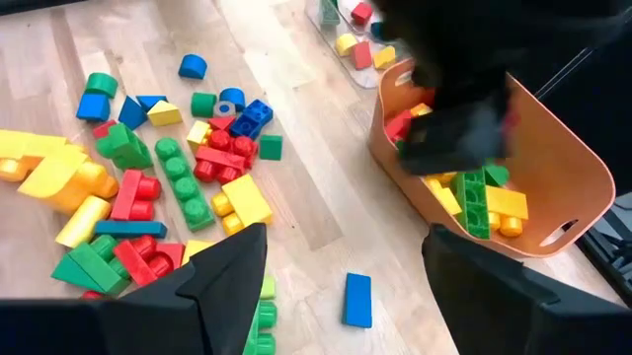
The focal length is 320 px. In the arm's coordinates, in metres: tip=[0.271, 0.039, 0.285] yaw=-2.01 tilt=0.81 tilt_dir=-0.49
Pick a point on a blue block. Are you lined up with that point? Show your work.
Blue block: at (356, 312)
Going straight down, the gripper lands at: (312, 305)
Error right in the picture ≈ 0.049 m
Error up in the picture ≈ -0.009 m
Picture right, in the arm's axes = (cos(yaw), sin(yaw)) = (cos(-2.01), sin(-2.01)) = (-0.425, -0.905)
Picture up, in the arm's axes = (-sin(yaw), cos(yaw)) = (0.905, -0.425)
Move = error right × picture right + error up × picture up = 0.049 × (-0.425, -0.905) + (-0.009) × (0.905, -0.425) = (-0.029, -0.041) m
Goal = tip + move = (0.271, 0.039) + (-0.029, -0.041) = (0.242, -0.002) m
Length of the move = √((-0.029)² + (-0.041)²) = 0.050 m
Lined up (within 0.02 m)? 0.050 ≥ 0.02, so no
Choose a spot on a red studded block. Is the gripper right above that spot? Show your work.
Red studded block: at (139, 190)
Going straight down, the gripper lands at: (312, 305)
Error right in the picture ≈ -0.212 m
Error up in the picture ≈ 0.124 m
Picture right, in the arm's axes = (cos(yaw), sin(yaw)) = (cos(-2.01), sin(-2.01)) = (-0.425, -0.905)
Picture up, in the arm's axes = (-sin(yaw), cos(yaw)) = (0.905, -0.425)
Move = error right × picture right + error up × picture up = -0.212 × (-0.425, -0.905) + 0.124 × (0.905, -0.425) = (0.202, 0.139) m
Goal = tip + move = (0.271, 0.039) + (0.202, 0.139) = (0.473, 0.178) m
Length of the move = √(0.202² + 0.139²) = 0.245 m
Lined up (within 0.02 m)? 0.245 ≥ 0.02, so no
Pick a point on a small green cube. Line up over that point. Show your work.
Small green cube: at (271, 143)
Going straight down, the gripper lands at: (312, 305)
Error right in the picture ≈ -0.061 m
Error up in the picture ≈ 0.210 m
Picture right, in the arm's axes = (cos(yaw), sin(yaw)) = (cos(-2.01), sin(-2.01)) = (-0.425, -0.905)
Picture up, in the arm's axes = (-sin(yaw), cos(yaw)) = (0.905, -0.425)
Move = error right × picture right + error up × picture up = -0.061 × (-0.425, -0.905) + 0.210 × (0.905, -0.425) = (0.216, -0.034) m
Goal = tip + move = (0.271, 0.039) + (0.216, -0.034) = (0.487, 0.005) m
Length of the move = √(0.216² + (-0.034)²) = 0.219 m
Already lined up (within 0.02 m)? 0.219 ≥ 0.02, so no
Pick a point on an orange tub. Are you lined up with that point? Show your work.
Orange tub: at (560, 174)
Going straight down, the gripper lands at: (312, 305)
Error right in the picture ≈ 0.320 m
Error up in the picture ≈ 0.157 m
Picture right, in the arm's axes = (cos(yaw), sin(yaw)) = (cos(-2.01), sin(-2.01)) = (-0.425, -0.905)
Picture up, in the arm's axes = (-sin(yaw), cos(yaw)) = (0.905, -0.425)
Move = error right × picture right + error up × picture up = 0.320 × (-0.425, -0.905) + 0.157 × (0.905, -0.425) = (0.006, -0.356) m
Goal = tip + move = (0.271, 0.039) + (0.006, -0.356) = (0.277, -0.317) m
Length of the move = √(0.006² + (-0.356)²) = 0.356 m
Lined up (within 0.02 m)? 0.356 ≥ 0.02, so no
